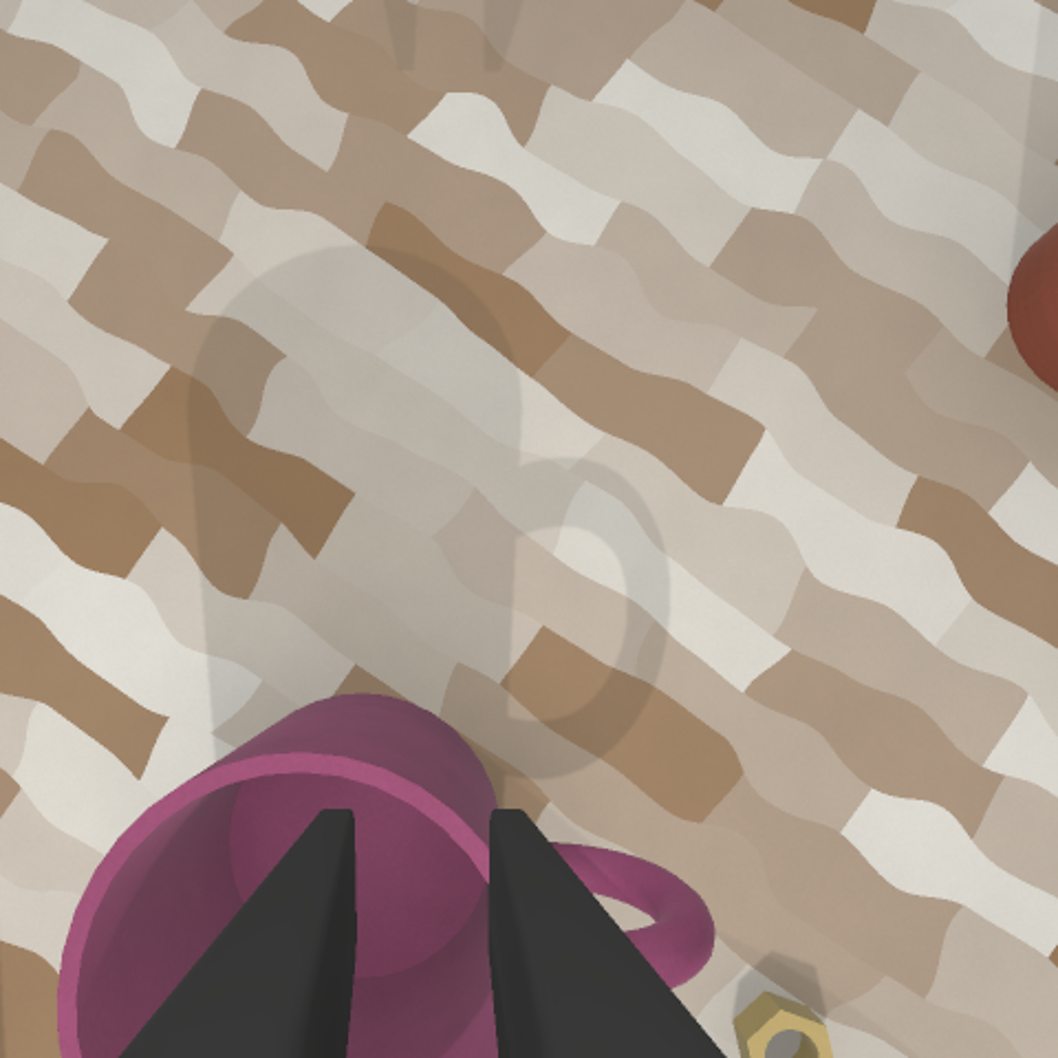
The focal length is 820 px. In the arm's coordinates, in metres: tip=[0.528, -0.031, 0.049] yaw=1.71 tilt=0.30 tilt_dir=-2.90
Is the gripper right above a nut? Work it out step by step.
Nut: pixel (779, 1017)
Where the gripper would land: (430, 794)
Gap right in the picture: about 0.082 m
Gap up in the picture: about -0.069 m
Picture right, in the arm's axes = (cos(yaw), sin(yaw)) = (cos(1.71), sin(1.71)) = (-0.139, 0.990)
Picture up, in the arm's axes = (-sin(yaw), cos(yaw)) = (-0.990, -0.139)
Move = gap right * picture right + gap up * picture up = 0.082 * (-0.139, 0.990) + (-0.069) * (-0.990, -0.139) = (0.057, 0.091) m
New position = tip + move = (0.528, -0.031) + (0.057, 0.091) = (0.585, 0.060) m
Length of the move = sqrt(0.057^2 + 0.091^2) = 0.107 m
Lined up (within 0.02 m)? 0.107 >= 0.02, so no
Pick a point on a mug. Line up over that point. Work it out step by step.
Mug: pixel (397, 876)
Where the gripper would land: (430, 794)
Gap right in the picture: about -0.011 m
Gap up in the picture: about -0.040 m
Picture right, in the arm's axes = (cos(yaw), sin(yaw)) = (cos(1.71), sin(1.71)) = (-0.139, 0.990)
Picture up, in the arm's axes = (-sin(yaw), cos(yaw)) = (-0.990, -0.139)
Move = gap right * picture right + gap up * picture up = -0.011 * (-0.139, 0.990) + (-0.040) * (-0.990, -0.139) = (0.041, -0.005) m
New position = tip + move = (0.528, -0.031) + (0.041, -0.005) = (0.569, -0.036) m
Length of the move = sqrt(0.041^2 + (-0.005)^2) = 0.041 m
Lined up already (within 0.02 m)? 0.041 >= 0.02, so no
